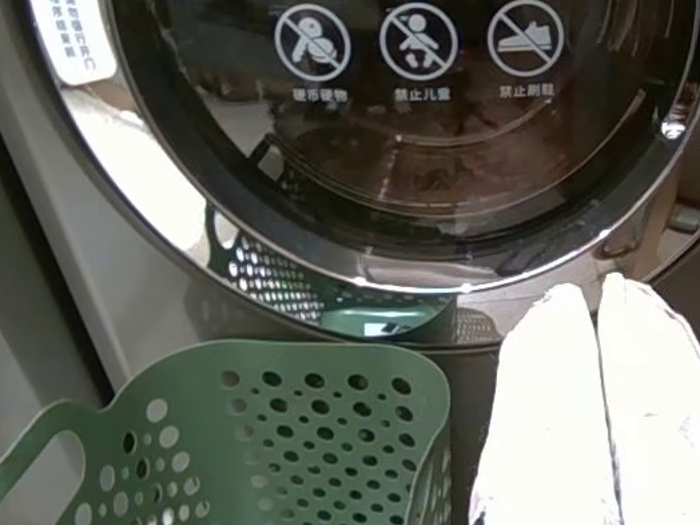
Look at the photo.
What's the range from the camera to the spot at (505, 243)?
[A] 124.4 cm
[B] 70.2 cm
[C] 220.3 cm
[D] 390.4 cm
B
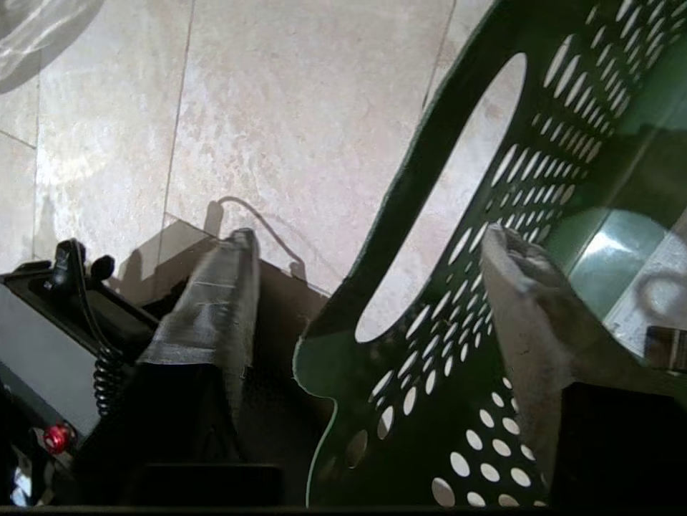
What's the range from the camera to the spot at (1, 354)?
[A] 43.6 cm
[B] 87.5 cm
A
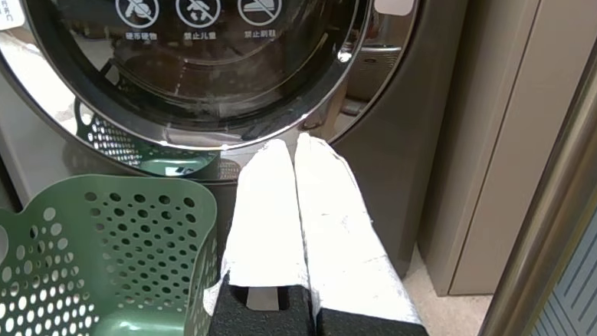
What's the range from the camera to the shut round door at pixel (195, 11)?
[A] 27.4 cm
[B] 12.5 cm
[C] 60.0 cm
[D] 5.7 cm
C
